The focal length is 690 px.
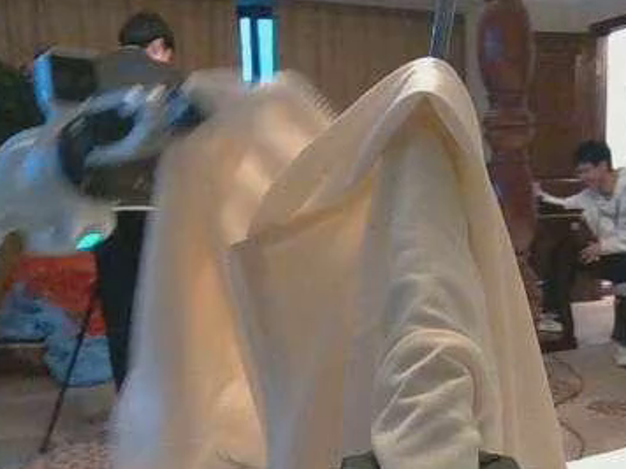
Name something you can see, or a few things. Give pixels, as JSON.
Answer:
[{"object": "cloth", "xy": [400, 290]}]

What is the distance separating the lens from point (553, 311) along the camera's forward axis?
12.876ft

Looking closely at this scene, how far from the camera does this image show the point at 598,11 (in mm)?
5067

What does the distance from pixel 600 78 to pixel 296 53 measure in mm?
2279

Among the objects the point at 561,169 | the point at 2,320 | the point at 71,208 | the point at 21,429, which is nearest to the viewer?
the point at 71,208

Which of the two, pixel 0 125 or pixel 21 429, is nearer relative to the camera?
pixel 21 429

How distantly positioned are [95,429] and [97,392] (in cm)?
52.8

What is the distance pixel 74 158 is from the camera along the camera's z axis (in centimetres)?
54.0

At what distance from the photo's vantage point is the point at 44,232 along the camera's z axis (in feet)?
1.962

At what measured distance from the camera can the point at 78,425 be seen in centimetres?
295.6

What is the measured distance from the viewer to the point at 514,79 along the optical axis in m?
1.001

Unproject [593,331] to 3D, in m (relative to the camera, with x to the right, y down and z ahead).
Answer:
(1.780, 0.608, 4.169)

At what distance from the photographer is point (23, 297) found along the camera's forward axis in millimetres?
3951

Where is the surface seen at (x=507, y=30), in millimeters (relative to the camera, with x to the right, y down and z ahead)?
(279, -291, 994)

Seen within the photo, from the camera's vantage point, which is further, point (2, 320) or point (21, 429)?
point (2, 320)

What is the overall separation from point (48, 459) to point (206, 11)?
3321 millimetres

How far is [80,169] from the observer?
1.779 ft

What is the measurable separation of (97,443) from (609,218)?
2.856 meters
